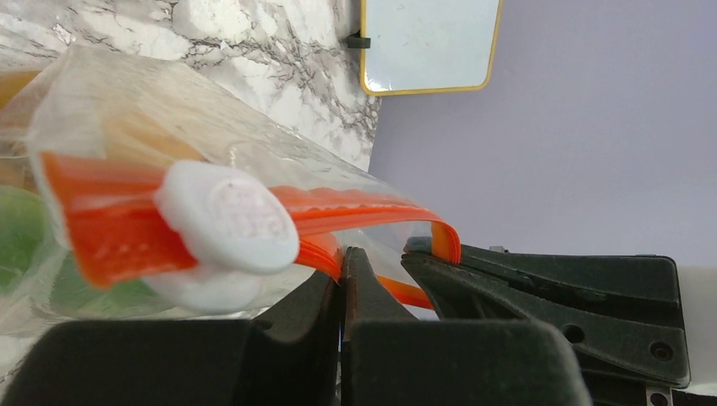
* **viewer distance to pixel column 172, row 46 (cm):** 27.0
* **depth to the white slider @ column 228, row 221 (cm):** 7.7
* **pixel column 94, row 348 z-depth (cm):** 3.2
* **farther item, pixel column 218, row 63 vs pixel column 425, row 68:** pixel column 425, row 68
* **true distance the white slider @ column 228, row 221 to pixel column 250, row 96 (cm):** 31.1
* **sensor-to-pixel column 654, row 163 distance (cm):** 54.5
